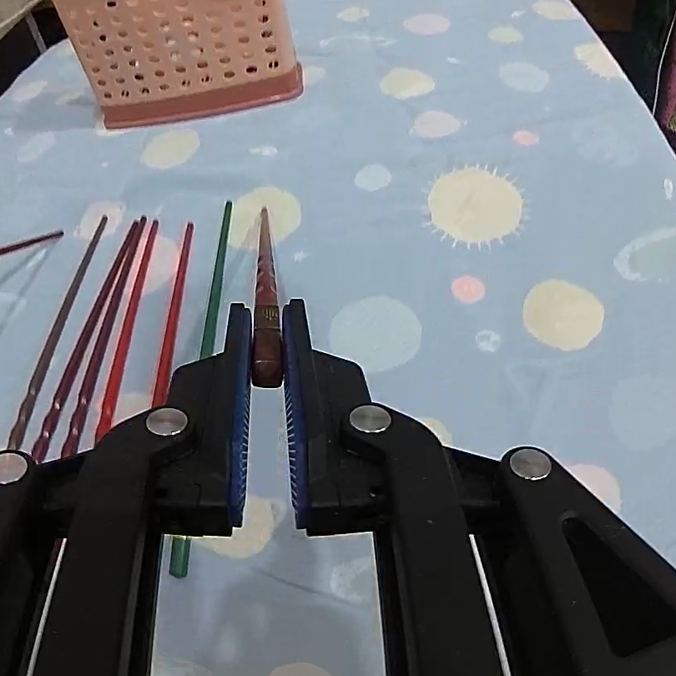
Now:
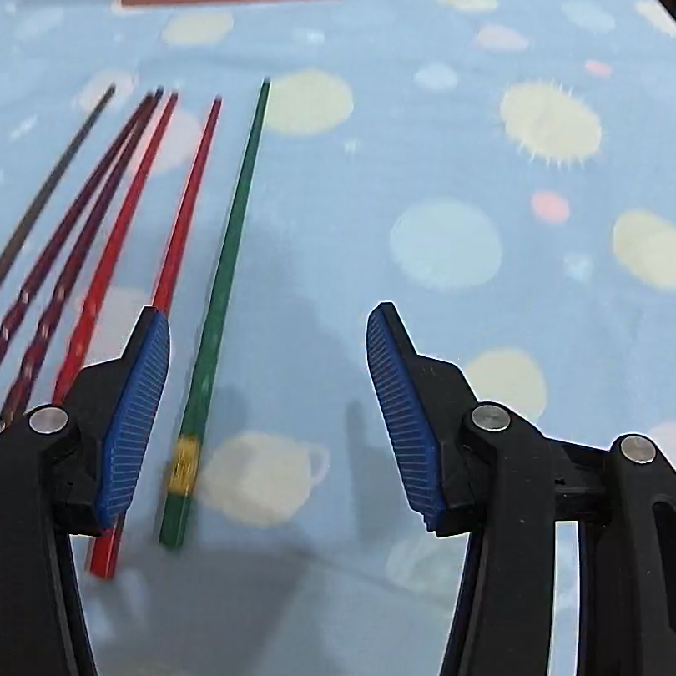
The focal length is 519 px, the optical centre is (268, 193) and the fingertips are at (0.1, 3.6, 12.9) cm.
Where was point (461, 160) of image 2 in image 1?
[390, 257]
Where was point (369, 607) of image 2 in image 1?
[322, 613]
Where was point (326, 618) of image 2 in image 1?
[296, 626]
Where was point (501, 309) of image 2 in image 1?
[418, 385]
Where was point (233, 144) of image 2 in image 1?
[204, 264]
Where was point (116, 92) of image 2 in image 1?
[108, 221]
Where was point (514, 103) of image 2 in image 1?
[441, 193]
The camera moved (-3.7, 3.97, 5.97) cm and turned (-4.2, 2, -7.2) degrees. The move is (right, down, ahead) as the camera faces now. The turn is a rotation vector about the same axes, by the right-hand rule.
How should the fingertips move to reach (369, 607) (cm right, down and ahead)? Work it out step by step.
Match in image 1: (322, 613)
Lens distortion: too large to triangulate
Depth by eye ≈ 11.9 cm
Right of the camera ≈ 3.1 cm
Down from the camera ≈ 12.7 cm
Offset = (right, down, depth) − fingertips = (3.1, 12.7, 11.9) − (0.1, 3.6, 12.9) = (3.0, 9.1, -1.0) cm
Between the fingers? no
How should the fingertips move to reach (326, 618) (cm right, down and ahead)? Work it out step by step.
Match in image 1: (296, 626)
Lens distortion: too large to triangulate
Depth by eye ≈ 11.8 cm
Right of the camera ≈ 1.8 cm
Down from the camera ≈ 13.1 cm
Offset = (right, down, depth) − fingertips = (1.8, 13.1, 11.8) − (0.1, 3.6, 12.9) = (1.7, 9.5, -1.1) cm
Between the fingers? no
